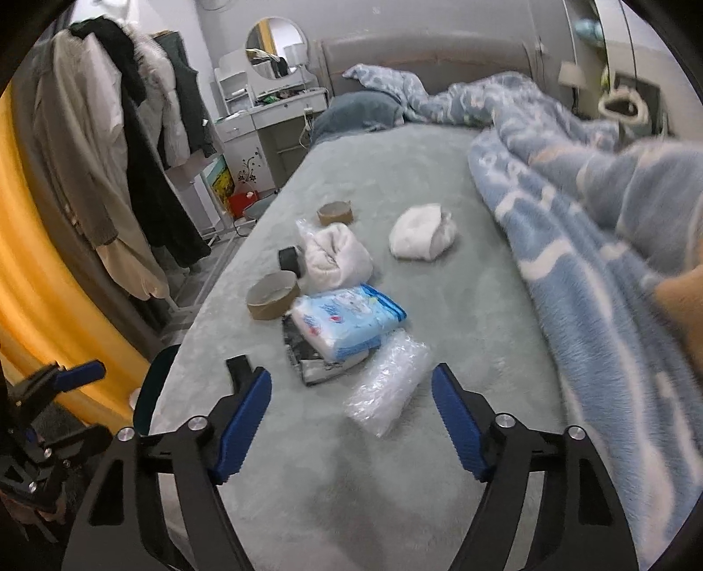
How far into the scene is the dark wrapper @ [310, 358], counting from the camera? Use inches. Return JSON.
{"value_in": 7.3}
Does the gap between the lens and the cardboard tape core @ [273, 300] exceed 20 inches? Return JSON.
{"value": false}
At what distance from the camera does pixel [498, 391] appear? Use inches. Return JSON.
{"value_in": 5.9}
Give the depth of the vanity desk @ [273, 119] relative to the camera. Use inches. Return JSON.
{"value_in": 53.9}
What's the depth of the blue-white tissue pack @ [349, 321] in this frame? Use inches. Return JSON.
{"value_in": 7.1}
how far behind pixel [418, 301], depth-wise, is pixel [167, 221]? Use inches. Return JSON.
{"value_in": 16.6}
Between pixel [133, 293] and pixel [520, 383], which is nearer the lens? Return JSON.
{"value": "pixel [520, 383]"}
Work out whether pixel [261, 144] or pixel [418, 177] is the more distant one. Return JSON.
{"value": "pixel [261, 144]"}
